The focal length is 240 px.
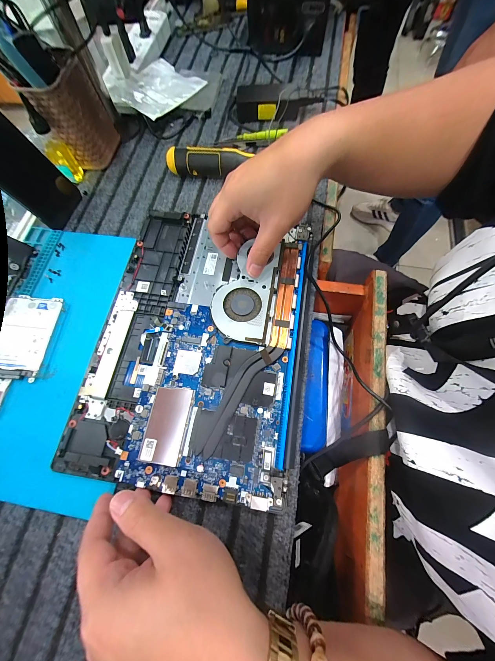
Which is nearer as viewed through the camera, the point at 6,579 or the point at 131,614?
the point at 131,614

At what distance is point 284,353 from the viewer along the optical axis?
0.277 meters

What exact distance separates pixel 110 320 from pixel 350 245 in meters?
1.328

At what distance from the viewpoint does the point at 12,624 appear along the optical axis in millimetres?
207

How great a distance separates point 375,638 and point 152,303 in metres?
0.386

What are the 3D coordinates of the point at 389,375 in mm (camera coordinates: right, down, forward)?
(163, 54, 267)

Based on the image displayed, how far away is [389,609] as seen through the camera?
0.310m

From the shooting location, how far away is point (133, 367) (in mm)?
286

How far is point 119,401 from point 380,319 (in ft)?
1.084

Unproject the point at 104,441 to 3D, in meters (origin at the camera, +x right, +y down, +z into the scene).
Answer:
(-0.151, 0.120, 0.251)

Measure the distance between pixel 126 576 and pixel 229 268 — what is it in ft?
1.019

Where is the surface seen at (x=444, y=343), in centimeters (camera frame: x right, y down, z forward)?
(18.0, 1.3, 21.5)

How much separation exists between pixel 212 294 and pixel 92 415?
0.194m

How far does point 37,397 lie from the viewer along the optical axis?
291 millimetres

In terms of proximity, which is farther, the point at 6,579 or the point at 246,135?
the point at 246,135

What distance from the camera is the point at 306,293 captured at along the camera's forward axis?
1.012 ft

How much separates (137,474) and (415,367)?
0.324 m

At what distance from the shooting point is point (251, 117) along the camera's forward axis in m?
0.467

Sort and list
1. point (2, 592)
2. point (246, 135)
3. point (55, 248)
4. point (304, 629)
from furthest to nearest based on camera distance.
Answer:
point (246, 135) > point (55, 248) > point (2, 592) > point (304, 629)

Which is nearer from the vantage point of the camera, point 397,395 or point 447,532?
point 447,532

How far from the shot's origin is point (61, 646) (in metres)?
0.199

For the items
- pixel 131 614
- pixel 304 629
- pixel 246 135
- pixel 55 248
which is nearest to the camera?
pixel 131 614

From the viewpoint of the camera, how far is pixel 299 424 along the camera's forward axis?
261 millimetres
